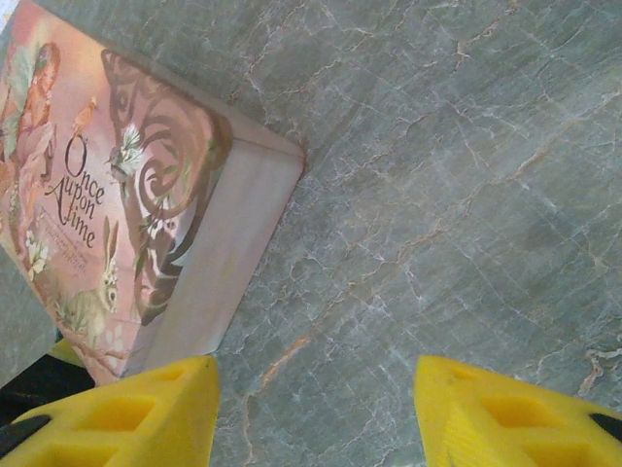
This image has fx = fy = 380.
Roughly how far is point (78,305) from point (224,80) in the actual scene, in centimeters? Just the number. 18.7
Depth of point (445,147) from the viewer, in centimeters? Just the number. 20.2
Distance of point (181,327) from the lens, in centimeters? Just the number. 23.5
